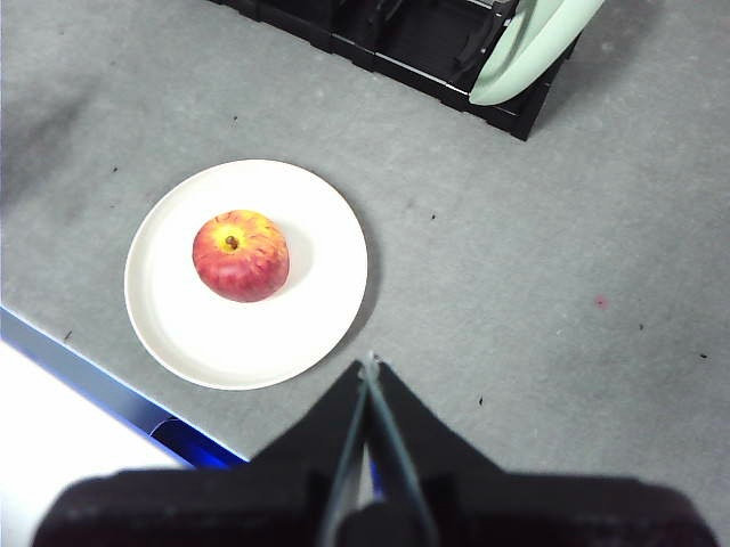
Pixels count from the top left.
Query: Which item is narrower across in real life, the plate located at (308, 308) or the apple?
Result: apple
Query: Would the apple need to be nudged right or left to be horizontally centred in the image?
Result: right
